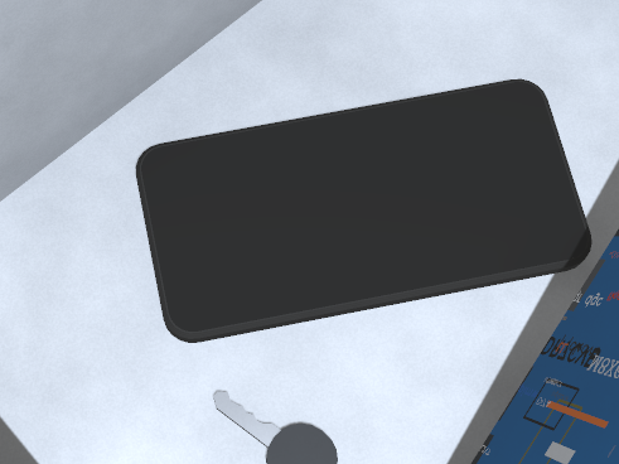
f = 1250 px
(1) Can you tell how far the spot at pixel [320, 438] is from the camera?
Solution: 39.9 centimeters
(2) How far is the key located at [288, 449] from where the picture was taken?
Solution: 39.7 centimeters
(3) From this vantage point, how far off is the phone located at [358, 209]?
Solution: 42.1 centimeters
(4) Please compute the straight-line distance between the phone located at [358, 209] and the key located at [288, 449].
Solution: 8.3 centimeters
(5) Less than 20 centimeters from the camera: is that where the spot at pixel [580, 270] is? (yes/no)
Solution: no
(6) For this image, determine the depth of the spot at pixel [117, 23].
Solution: 38.5 centimeters
